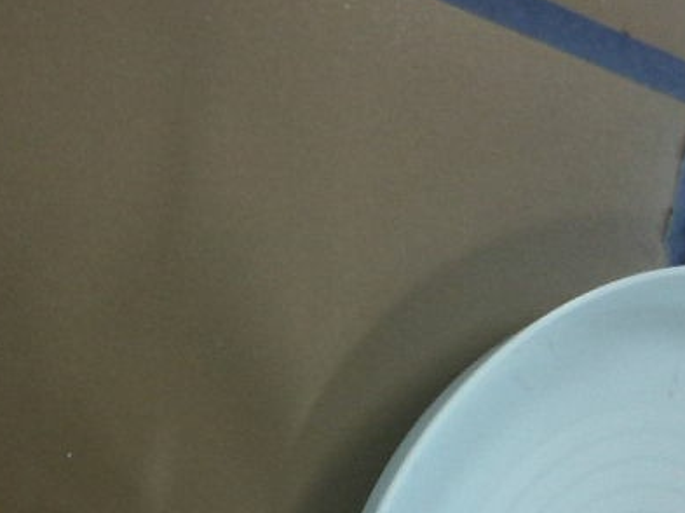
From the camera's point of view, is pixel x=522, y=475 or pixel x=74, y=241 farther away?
Pixel x=522, y=475
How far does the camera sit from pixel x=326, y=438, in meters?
0.18 meters
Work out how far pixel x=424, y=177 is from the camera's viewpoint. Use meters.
0.18 meters
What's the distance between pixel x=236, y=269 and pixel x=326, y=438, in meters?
0.04 meters
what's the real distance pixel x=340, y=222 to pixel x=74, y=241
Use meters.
0.06 meters
